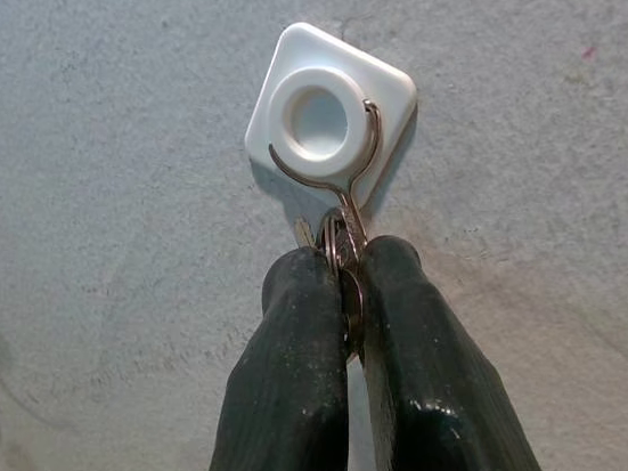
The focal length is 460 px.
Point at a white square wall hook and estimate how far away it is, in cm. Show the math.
Pixel: (309, 115)
Opposite edges: (263, 85), (392, 151)
Size in pixels = √((392 - 263)² + (151 - 85)²) = 145 px
Physical size ≈ 4.0 cm
Distance from the camera = focal length × physical size / size in pixels = 460 × 4.0 / 145 = 12.7 cm
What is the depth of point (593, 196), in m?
0.110
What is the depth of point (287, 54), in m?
0.122
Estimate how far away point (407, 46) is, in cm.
11.4
